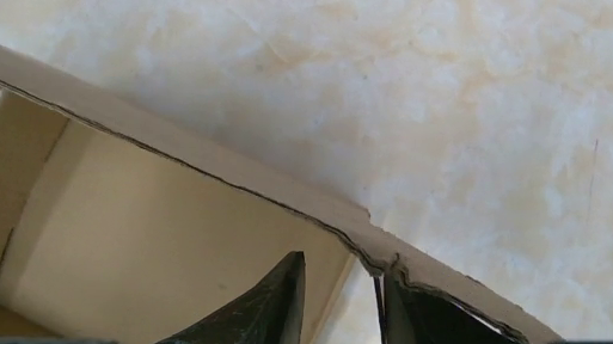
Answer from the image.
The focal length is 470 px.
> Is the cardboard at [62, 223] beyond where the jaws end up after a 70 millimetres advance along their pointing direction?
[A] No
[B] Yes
B
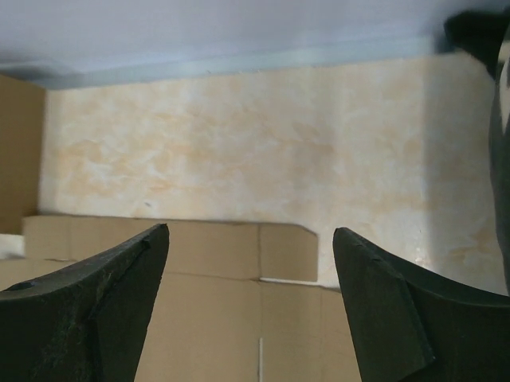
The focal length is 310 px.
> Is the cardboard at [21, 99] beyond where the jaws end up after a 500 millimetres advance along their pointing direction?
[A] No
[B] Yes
A
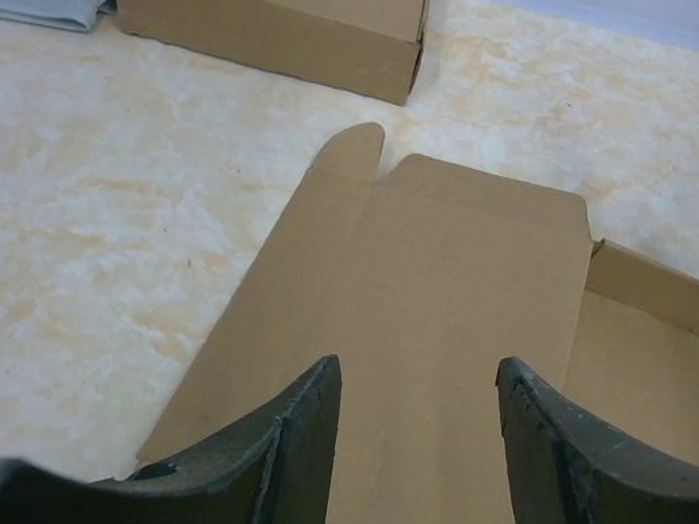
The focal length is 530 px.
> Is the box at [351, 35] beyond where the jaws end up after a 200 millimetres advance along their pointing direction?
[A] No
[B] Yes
B
